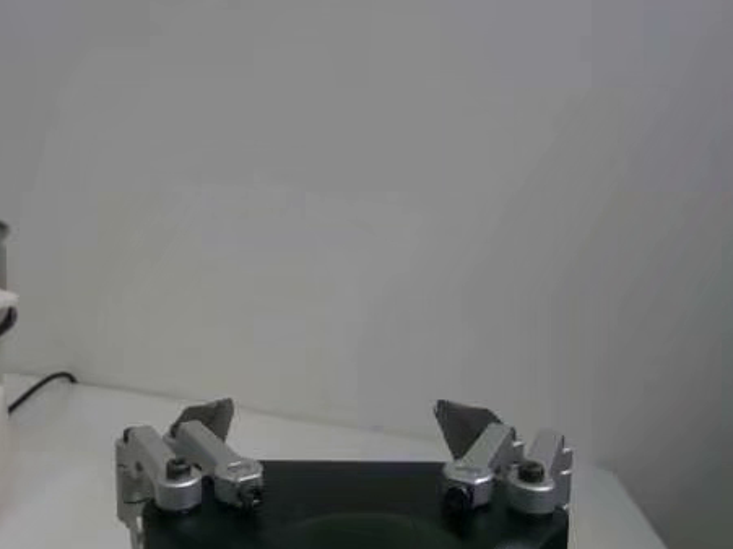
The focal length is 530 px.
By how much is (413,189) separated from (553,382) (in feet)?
0.801

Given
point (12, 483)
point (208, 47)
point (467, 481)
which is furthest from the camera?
point (208, 47)

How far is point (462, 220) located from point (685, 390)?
27.4 centimetres

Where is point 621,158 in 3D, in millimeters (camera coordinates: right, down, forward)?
(232, -106, 516)

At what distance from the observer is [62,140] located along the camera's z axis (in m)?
0.589

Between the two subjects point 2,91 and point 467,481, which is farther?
point 2,91

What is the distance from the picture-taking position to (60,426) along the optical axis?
0.531m

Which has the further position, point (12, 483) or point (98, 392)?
point (98, 392)

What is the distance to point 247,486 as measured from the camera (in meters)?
0.140

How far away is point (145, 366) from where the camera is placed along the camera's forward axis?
0.624 metres

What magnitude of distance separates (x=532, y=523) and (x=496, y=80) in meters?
0.455

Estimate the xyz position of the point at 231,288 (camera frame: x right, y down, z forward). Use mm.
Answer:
(-153, 16, 590)

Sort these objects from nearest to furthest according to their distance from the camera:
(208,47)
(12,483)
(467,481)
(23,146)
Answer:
(467,481) < (12,483) < (208,47) < (23,146)

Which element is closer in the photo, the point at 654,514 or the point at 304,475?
the point at 304,475

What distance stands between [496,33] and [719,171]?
0.769 feet

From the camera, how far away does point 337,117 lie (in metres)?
0.542

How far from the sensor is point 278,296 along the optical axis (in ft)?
1.916

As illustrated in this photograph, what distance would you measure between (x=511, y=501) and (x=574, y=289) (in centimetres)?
42.5

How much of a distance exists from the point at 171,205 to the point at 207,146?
0.257 feet

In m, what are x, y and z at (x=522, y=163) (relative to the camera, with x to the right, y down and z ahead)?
(0.147, -0.106, 0.527)

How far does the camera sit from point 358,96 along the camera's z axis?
53.6 centimetres

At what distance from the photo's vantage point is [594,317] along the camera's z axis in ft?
1.791

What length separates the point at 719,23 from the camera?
0.489 meters
